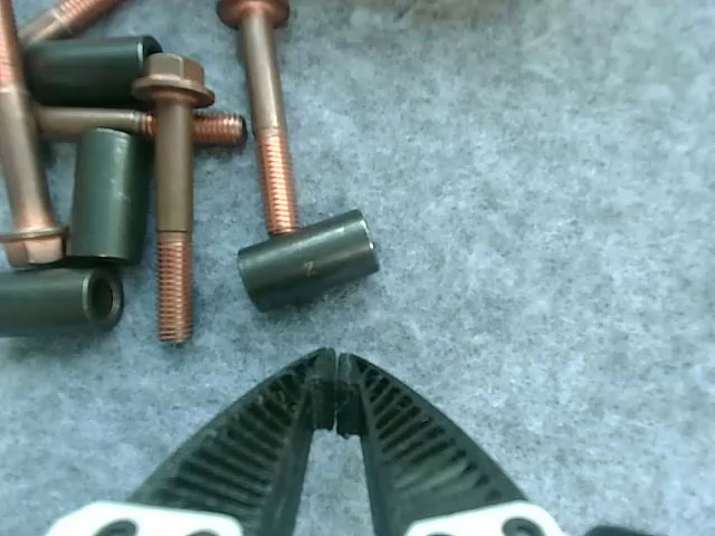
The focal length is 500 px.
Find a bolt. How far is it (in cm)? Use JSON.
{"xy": [266, 112], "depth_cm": 14.2}
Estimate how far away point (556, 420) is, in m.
0.135
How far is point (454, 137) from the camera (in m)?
0.147
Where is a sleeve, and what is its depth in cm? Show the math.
Position in the image: (310, 262)
Opposite edges: (244, 285), (373, 241)
Apparent span = sqrt((373 - 244)**2 + (285 - 241)**2) = 136 px
Real span ~ 3.5 cm
Distance = focal length * real span / apparent span = 500 * 3.5 / 136 = 12.9 cm
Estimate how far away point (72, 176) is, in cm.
15.0
